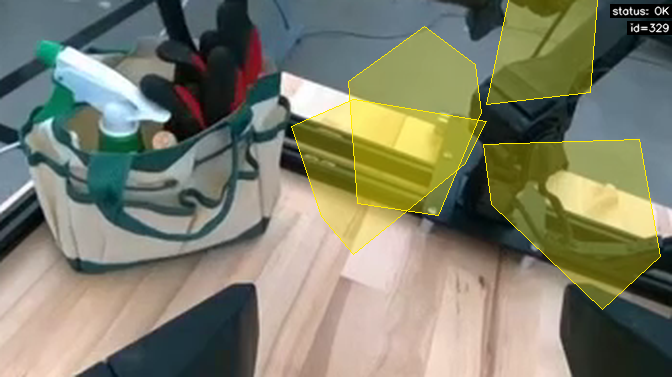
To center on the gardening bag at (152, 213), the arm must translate left.
